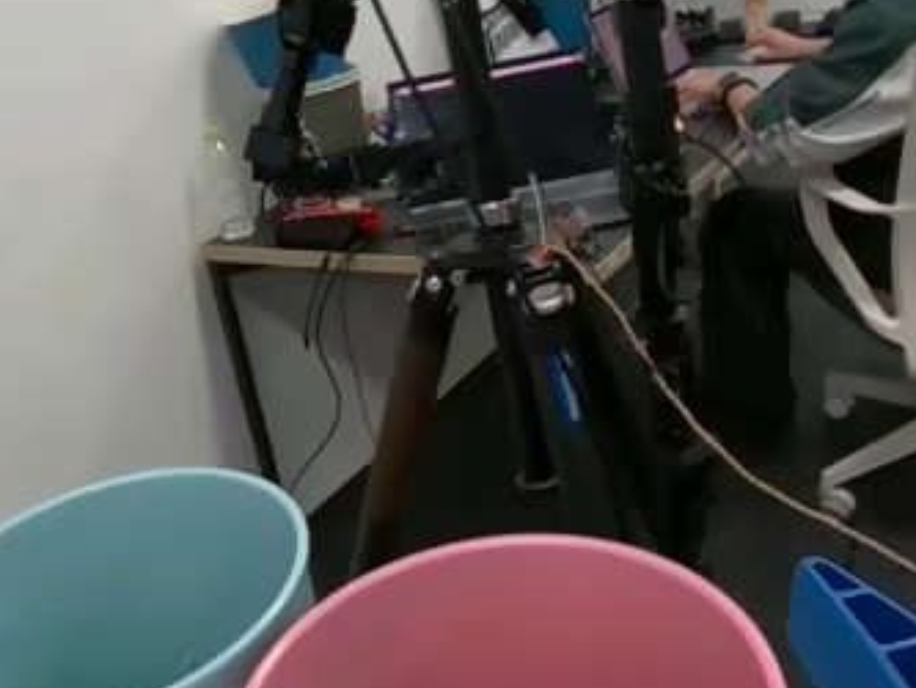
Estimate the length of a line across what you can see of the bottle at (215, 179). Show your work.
Physical size ≈ 18.8 cm
Endpoints: (204, 143), (236, 240)
Size in the image = √((236 − 204)² + (240 − 143)²) = 102 px
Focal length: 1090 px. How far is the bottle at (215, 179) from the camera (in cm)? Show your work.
Distance = focal length × physical size / size in the image = 1090 × 18.8 / 102 = 200.9 cm
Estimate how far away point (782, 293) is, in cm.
228.3
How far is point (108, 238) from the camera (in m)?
1.827
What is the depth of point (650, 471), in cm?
90.0
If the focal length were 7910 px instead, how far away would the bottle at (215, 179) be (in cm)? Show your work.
Distance = focal length × physical size / size in the image = 7910 × 18.8 / 102 = 1457.9 cm
